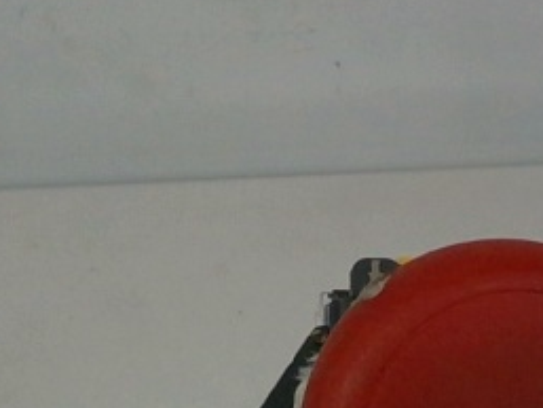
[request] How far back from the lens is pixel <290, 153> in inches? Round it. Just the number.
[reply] 23
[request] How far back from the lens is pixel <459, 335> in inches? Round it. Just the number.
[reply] 3
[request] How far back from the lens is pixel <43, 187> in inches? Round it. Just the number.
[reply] 24
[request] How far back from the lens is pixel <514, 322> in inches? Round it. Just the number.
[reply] 3
